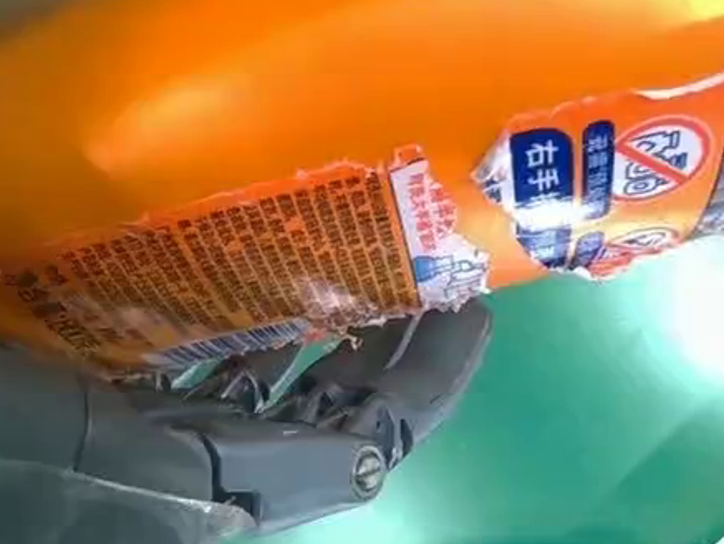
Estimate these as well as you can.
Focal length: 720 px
The point at (199,78) from the point at (265,47), distance? Answer in centimetres. 1.0
What is the distance between the camera and the point at (265,47)? Answer in centimetres. 9.1
Compute the depth of the point at (236,113) in camera coordinates. Answer in centimetres. 9.2
Find the distance between the point at (327,93) and the camera. Answer in centimetres. 9.2
depth of the point at (199,78)
Answer in centimetres. 9.1
